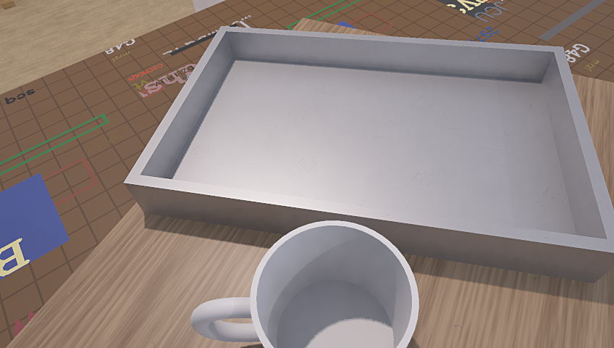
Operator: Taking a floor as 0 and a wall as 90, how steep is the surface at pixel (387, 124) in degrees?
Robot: 0
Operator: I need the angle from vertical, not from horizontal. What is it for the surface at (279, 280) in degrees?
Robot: 1
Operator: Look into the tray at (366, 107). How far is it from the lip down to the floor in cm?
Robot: 2.9
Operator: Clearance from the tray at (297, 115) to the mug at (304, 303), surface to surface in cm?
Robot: 2.3
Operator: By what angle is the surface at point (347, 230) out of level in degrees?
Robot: 89
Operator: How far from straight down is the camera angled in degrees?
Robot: 39
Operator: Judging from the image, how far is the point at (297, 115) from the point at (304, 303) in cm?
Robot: 16.3
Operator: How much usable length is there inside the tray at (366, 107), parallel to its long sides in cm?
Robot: 29.0
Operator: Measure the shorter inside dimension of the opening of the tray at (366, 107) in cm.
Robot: 17.9
